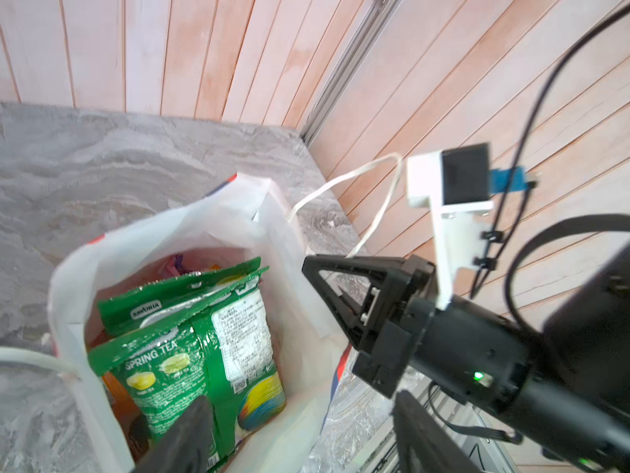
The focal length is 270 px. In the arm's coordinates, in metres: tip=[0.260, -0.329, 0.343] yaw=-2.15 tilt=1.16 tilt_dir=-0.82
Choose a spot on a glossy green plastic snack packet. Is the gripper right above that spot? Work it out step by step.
Glossy green plastic snack packet: pixel (189, 367)
Where the gripper would land: (168, 452)
Gap right in the picture ≈ -0.022 m, after correcting for the viewing angle (in raw pixels, the point is right of the landing spot)
Gap up in the picture ≈ 0.041 m
Picture right, in the arm's axes = (cos(yaw), sin(yaw)) = (cos(-2.15), sin(-2.15)) = (-0.547, -0.837)
Picture up, in the arm's axes = (-sin(yaw), cos(yaw)) = (0.837, -0.547)
Move = gap right * picture right + gap up * picture up = -0.022 * (-0.547, -0.837) + 0.041 * (0.837, -0.547) = (0.046, -0.004) m
Target = tip + move = (0.260, -0.329) + (0.046, -0.004) = (0.306, -0.333) m
Distance to move = sqrt(0.046^2 + (-0.004)^2) = 0.046 m
Lined up (within 0.02 m)? 0.046 >= 0.02, so no
